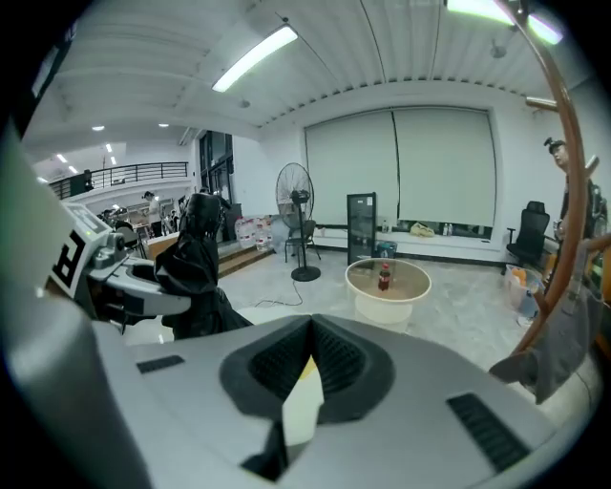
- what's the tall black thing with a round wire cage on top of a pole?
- it's a standing fan.
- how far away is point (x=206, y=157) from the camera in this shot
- Approx. 16.3ft.
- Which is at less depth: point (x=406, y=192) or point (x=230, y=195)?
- Point (x=406, y=192).
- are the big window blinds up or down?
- mostly pulled down
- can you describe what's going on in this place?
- it's a bright indoor room with white walls, a pale shiny floor and long ceiling lights, seen from just behind a gripper. a round table with a drink bottle on it stands in the middle, with a fan, a dark glass-fronted cabinet and an office chair further back. someone is standing at the right edge, and there's a railed upper level off to the left.
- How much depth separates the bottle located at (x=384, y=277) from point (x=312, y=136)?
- Approx. 6.1ft.
